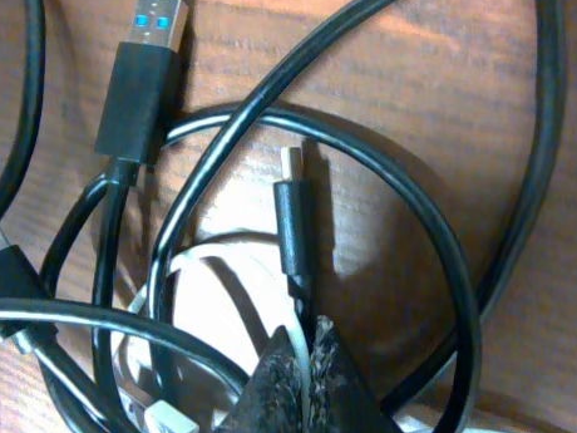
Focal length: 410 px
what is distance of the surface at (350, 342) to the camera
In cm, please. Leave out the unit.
9.5
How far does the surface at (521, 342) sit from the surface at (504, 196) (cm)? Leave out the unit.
3.1
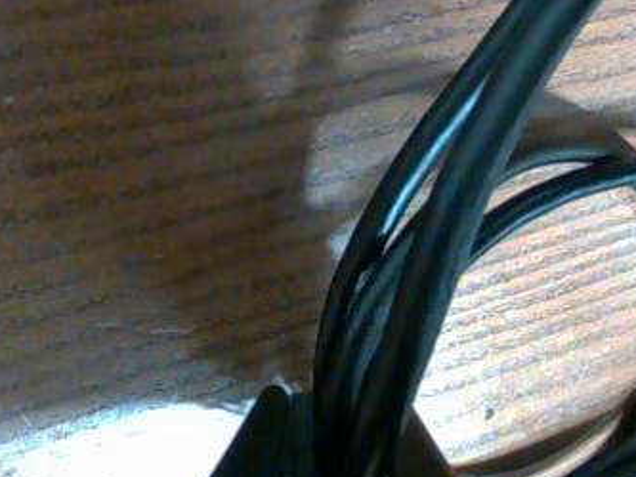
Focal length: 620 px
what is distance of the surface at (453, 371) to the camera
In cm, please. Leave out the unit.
11.5
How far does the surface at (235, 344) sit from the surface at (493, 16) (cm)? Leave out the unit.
6.3
